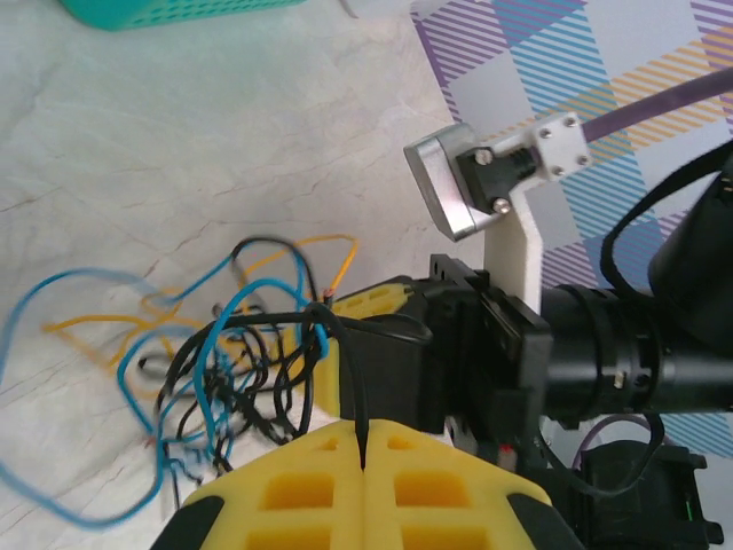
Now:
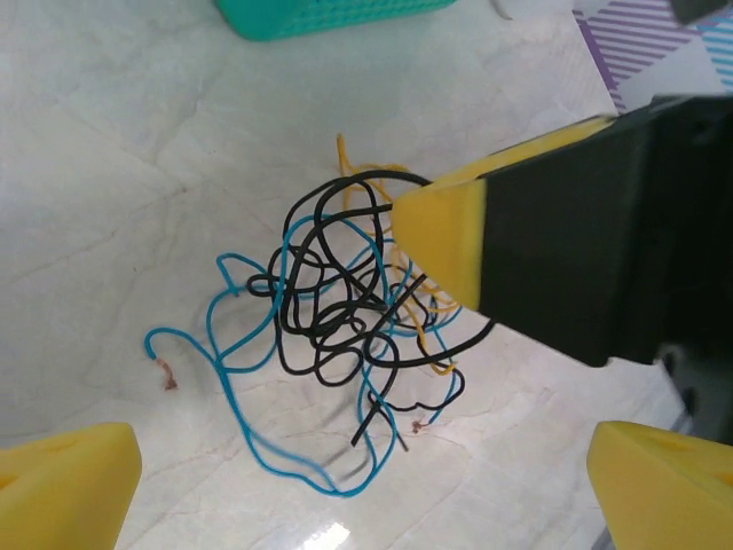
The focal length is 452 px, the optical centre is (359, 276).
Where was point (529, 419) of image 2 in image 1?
hidden
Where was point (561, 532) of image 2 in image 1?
hidden
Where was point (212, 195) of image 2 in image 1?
[65, 204]
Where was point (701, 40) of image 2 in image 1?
[509, 53]
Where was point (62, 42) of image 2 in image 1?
out of view
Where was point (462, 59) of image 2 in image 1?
[315, 56]
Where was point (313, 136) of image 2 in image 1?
[172, 137]
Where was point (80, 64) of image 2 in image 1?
out of view
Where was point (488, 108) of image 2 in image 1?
[341, 105]
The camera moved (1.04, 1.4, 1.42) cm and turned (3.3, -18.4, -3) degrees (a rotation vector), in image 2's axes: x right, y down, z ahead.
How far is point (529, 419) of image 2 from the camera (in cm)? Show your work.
In image 1: hidden, so can't triangulate
Depth ≈ 28.0 cm
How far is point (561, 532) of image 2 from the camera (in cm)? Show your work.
In image 1: hidden, so can't triangulate
Depth ≈ 26.9 cm
